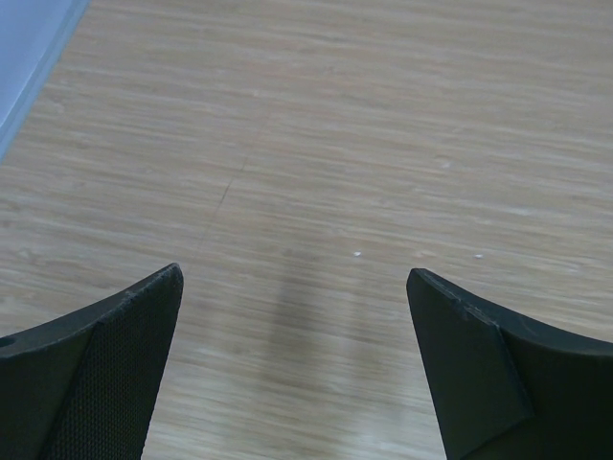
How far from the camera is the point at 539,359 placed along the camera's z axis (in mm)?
71

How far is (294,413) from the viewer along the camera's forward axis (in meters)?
0.22

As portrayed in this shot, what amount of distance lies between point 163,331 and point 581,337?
0.396 feet

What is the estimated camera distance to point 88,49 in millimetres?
329

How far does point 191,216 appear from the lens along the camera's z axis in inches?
10.55

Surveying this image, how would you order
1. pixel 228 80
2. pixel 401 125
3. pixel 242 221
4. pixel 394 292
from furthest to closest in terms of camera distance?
pixel 228 80
pixel 401 125
pixel 242 221
pixel 394 292

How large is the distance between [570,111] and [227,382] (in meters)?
0.32

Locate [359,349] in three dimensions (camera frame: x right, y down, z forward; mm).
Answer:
(32, 73, 233)

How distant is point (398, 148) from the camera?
0.933ft

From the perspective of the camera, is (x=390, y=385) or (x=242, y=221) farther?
(x=242, y=221)

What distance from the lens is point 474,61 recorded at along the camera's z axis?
31.3 centimetres

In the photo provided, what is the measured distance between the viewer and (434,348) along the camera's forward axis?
0.12m

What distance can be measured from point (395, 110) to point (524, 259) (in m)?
0.14

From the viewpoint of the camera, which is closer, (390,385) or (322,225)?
(390,385)

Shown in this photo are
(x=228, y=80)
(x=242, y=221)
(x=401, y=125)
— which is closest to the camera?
(x=242, y=221)

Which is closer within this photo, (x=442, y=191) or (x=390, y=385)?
(x=390, y=385)

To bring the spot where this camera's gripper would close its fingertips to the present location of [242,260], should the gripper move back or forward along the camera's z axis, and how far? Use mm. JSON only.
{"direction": "forward", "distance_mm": 106}

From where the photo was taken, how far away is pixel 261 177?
27.8 cm

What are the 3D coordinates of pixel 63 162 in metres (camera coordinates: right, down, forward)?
(-0.188, -0.054, 0.287)

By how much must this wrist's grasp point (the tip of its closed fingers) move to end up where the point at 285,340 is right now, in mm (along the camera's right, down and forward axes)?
(-10, 50, 86)

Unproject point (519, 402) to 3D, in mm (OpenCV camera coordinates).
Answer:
(44, 35, 77)

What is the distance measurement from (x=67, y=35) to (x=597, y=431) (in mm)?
436

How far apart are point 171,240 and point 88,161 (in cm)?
9.8

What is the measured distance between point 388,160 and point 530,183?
0.10 meters

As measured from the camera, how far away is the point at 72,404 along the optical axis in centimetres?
7.7

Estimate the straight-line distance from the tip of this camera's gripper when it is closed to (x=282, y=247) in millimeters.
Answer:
110

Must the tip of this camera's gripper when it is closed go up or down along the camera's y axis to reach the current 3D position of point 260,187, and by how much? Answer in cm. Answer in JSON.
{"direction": "up", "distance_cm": 5.1}
